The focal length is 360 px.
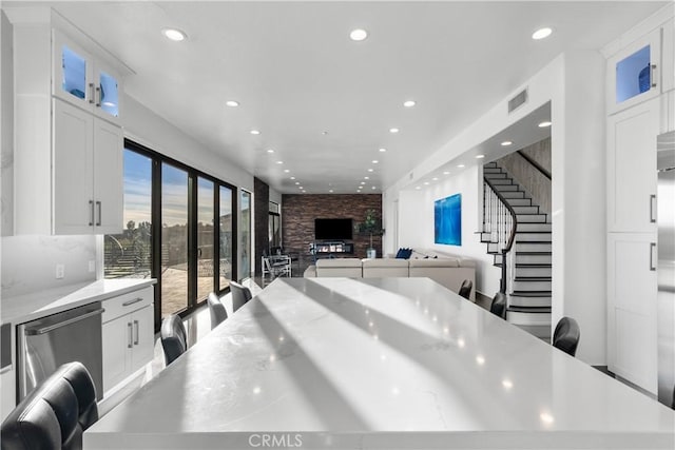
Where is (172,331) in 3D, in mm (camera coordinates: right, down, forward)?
(-688, 444, 1487)

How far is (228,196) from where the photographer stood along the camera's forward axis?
757 centimetres

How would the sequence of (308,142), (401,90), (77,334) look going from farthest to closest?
(308,142) → (401,90) → (77,334)

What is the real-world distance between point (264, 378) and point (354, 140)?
5.09m

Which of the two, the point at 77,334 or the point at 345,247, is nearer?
the point at 77,334

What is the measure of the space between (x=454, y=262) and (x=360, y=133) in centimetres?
284

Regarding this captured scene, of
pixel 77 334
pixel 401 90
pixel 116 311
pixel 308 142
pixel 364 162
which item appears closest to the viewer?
pixel 77 334

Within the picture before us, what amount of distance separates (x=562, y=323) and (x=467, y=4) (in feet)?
6.40

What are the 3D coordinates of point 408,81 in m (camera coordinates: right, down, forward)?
(0.68, -1.37, 3.40)

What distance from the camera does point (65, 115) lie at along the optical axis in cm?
248

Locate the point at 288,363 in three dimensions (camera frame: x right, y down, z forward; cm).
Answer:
(-14, 40, 102)

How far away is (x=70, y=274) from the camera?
2945 mm

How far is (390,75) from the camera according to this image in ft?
10.7

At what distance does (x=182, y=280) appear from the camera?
5410mm

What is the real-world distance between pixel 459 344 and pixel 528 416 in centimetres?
47

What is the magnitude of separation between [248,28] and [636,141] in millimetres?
2964

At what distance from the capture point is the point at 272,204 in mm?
12258

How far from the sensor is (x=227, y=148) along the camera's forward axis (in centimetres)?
610

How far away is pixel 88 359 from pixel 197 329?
227cm

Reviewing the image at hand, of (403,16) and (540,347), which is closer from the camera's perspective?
(540,347)

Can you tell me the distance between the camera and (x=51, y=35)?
2.39 meters

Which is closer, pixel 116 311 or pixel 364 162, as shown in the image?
pixel 116 311

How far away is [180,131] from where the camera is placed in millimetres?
5020
